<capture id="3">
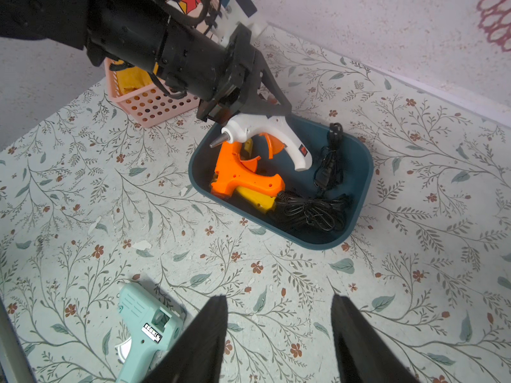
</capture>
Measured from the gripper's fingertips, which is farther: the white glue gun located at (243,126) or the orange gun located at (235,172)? The orange gun
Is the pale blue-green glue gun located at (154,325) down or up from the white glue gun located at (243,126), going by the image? Down
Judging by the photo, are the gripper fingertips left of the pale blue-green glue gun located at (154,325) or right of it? Right
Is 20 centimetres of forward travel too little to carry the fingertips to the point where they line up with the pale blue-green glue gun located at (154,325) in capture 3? No
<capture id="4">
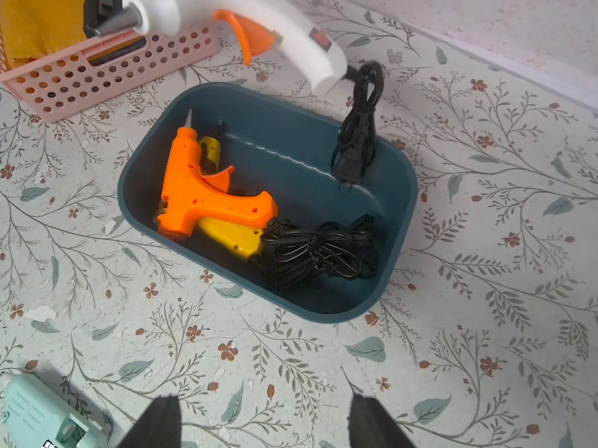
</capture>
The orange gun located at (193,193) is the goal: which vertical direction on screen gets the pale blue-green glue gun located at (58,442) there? Up
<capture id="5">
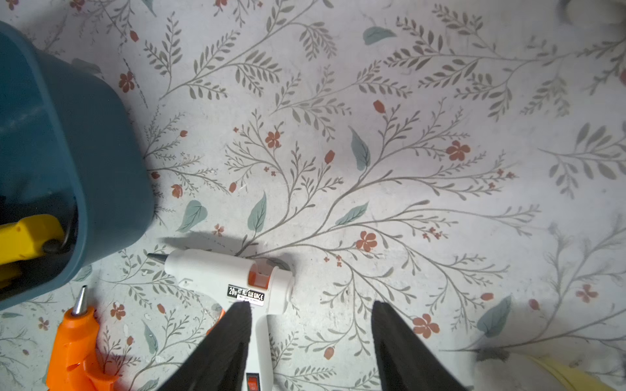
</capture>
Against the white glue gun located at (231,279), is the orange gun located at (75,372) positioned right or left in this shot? Left
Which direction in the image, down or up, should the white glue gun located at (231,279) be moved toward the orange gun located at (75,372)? Down
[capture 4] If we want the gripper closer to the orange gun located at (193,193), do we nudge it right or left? Left
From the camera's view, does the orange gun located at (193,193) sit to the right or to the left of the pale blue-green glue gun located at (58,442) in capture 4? Right
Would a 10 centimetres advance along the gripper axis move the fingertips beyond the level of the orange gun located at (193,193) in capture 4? No
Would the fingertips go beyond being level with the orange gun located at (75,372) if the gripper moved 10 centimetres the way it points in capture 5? Yes
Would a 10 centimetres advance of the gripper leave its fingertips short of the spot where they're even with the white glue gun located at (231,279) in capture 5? No
